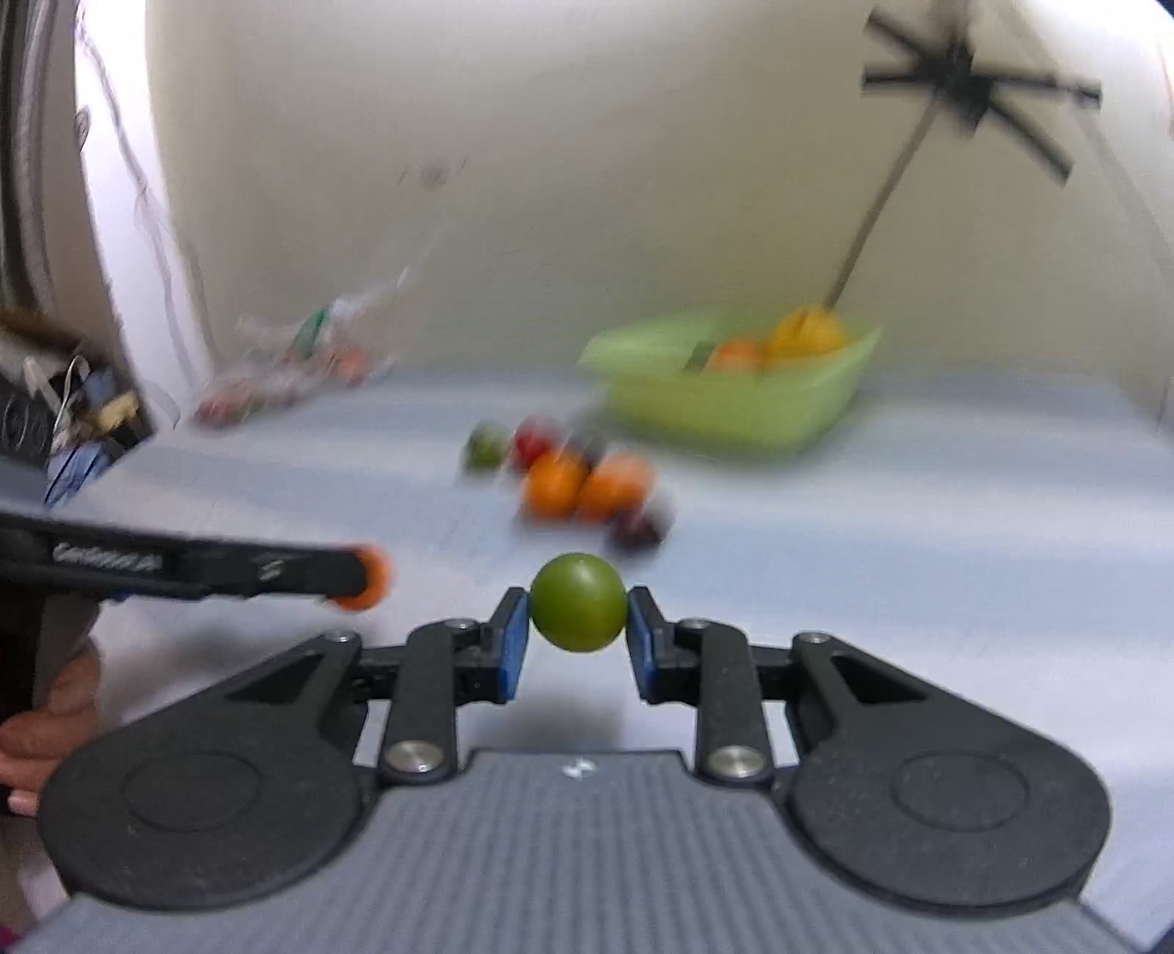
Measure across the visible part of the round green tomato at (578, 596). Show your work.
Physical size ≈ 2.7 cm
Endpoints: (578, 553), (578, 653)
Size in the image = 653 - 553 = 100 px
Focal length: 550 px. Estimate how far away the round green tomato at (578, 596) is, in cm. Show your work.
Distance = focal length * physical size / size in the image = 550 * 2.7 / 100 = 14.8 cm
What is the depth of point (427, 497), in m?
0.33
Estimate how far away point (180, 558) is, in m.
0.13
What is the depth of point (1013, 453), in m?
0.26
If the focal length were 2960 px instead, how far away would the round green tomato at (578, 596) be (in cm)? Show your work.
Distance = focal length * physical size / size in the image = 2960 * 2.7 / 100 = 79.9 cm
